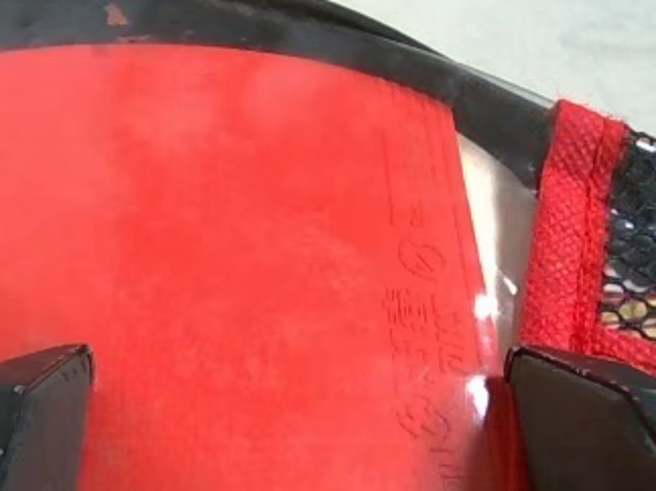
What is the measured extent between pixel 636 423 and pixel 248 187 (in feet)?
0.249

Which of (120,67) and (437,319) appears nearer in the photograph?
(437,319)

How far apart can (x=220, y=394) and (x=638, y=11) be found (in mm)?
158

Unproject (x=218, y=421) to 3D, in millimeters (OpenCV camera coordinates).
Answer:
(-15, 24, 106)

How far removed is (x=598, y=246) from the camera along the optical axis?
122 millimetres

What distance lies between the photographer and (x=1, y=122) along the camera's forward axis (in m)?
0.141

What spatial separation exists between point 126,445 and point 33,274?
33 mm

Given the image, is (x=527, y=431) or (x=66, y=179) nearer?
(x=527, y=431)

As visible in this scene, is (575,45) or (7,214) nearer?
(7,214)

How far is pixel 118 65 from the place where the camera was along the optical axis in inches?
6.04

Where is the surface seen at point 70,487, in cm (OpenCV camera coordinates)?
(-3.0, 2.9, 8.9)

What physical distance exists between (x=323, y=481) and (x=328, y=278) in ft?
0.109

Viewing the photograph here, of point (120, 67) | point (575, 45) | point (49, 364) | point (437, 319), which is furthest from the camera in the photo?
point (575, 45)

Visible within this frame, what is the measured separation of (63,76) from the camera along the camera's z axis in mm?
151

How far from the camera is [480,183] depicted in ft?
0.454

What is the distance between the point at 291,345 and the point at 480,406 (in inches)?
1.08

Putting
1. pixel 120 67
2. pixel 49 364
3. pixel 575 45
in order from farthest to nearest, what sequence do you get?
pixel 575 45
pixel 120 67
pixel 49 364

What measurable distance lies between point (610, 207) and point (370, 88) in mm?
50

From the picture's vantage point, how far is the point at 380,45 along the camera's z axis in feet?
0.524

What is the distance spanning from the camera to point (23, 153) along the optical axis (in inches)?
5.34

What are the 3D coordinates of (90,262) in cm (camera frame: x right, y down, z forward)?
(-3.7, 0.3, 12.0)

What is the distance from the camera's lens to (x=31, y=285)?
117 millimetres

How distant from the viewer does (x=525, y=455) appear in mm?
103
